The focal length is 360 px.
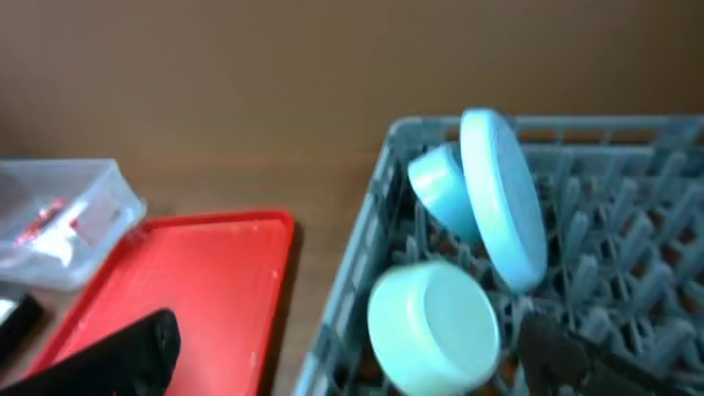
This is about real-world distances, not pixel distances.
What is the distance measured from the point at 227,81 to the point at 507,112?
0.463 metres

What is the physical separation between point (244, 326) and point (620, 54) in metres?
0.593

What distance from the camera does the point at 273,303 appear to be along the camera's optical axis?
440 millimetres

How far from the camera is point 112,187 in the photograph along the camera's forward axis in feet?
1.878

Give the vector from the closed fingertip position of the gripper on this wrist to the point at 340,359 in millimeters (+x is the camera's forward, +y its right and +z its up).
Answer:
(226, -7, -111)

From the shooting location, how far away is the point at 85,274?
1.776 ft

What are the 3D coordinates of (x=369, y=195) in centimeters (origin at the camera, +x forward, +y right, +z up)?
(41.2, 2.4, 0.2)

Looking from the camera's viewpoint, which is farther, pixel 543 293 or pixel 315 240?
pixel 315 240

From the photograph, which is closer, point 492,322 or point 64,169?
point 492,322

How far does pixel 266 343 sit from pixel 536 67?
0.504m

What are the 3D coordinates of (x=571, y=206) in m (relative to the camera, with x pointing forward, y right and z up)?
(0.405, 0.255, -0.011)

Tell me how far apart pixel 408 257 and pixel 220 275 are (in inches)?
10.33

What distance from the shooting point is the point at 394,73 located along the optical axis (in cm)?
54.2

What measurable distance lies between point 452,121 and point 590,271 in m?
0.253

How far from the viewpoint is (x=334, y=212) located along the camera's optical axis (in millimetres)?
545

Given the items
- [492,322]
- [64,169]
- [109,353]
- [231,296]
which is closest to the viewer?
[109,353]

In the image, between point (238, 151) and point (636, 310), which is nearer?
point (636, 310)

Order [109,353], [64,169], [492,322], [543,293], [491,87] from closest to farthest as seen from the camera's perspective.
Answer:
[109,353], [492,322], [543,293], [491,87], [64,169]

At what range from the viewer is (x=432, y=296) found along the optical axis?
11.17 inches

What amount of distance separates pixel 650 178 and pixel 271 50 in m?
0.542

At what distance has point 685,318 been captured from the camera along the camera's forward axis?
0.320 m

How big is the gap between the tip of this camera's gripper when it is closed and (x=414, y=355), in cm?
20.4

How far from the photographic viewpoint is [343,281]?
0.334 m

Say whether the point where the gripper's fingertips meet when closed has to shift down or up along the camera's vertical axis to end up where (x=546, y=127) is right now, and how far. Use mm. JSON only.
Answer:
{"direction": "up", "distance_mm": 121}

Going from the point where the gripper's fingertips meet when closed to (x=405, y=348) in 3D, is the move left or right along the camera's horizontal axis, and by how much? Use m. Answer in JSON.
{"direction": "right", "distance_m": 0.045}

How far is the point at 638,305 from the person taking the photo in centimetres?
33.1

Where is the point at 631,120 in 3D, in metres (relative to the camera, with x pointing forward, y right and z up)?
(0.412, 0.331, 0.089)
